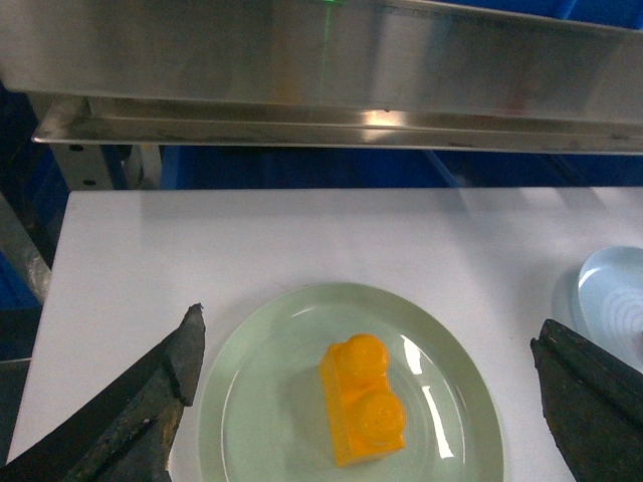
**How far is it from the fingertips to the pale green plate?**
169 mm.

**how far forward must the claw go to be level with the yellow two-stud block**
60 mm.

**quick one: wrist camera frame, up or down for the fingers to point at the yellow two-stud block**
Down.

